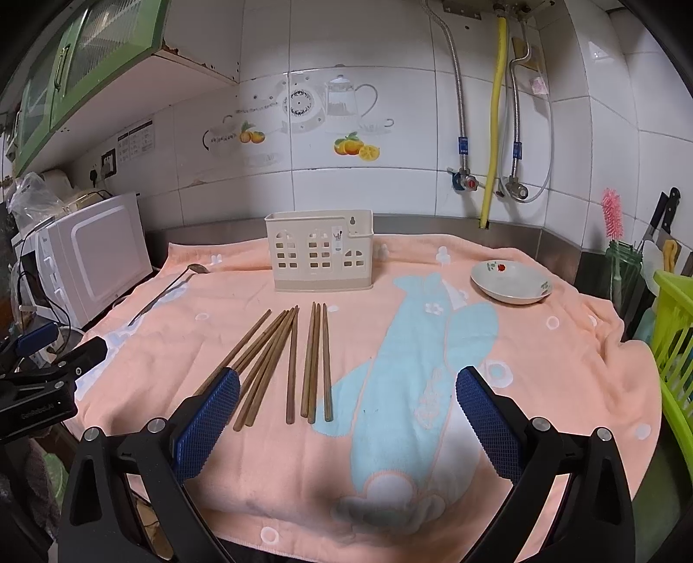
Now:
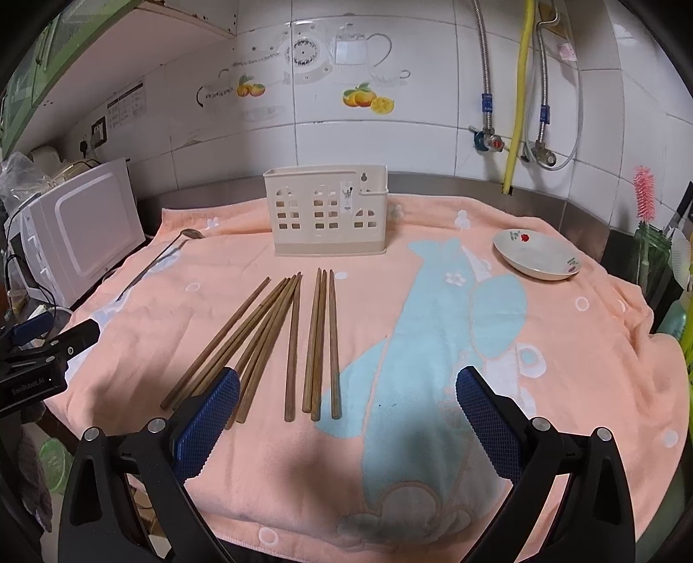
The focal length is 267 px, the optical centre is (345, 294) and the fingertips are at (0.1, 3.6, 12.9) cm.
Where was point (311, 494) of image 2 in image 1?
[308, 481]
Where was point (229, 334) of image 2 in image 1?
[237, 356]
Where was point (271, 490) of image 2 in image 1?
[274, 479]
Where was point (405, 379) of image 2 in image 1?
[386, 391]
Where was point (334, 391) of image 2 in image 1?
[327, 399]
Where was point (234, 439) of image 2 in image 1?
[243, 439]
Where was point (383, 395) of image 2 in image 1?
[368, 403]
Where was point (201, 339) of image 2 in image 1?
[212, 361]
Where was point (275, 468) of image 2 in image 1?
[278, 462]
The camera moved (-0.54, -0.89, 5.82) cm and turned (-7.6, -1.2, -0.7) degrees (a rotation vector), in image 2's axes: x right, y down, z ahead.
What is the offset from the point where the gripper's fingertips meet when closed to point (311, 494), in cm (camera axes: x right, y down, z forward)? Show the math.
In image 1: (308, 481)
Lens distortion: too large to triangulate
Depth ~ 15.3 cm
Right of the camera ~ -2.5 cm
Down from the camera ~ 14.5 cm
Offset = (right, down, depth) - fingertips = (-2.5, 14.5, 15.3) - (0.1, 3.6, 12.9) = (-2.6, 10.9, 2.4) cm
Between the fingers? no
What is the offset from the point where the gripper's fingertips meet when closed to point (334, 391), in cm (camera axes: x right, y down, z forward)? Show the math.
In image 1: (327, 399)
Lens distortion: too large to triangulate
Depth ~ 23.0 cm
Right of the camera ~ -1.0 cm
Down from the camera ~ 8.7 cm
Offset = (right, down, depth) - fingertips = (-1.0, 8.7, 23.0) - (0.1, 3.6, 12.9) = (-1.1, 5.1, 10.1) cm
Between the fingers? no
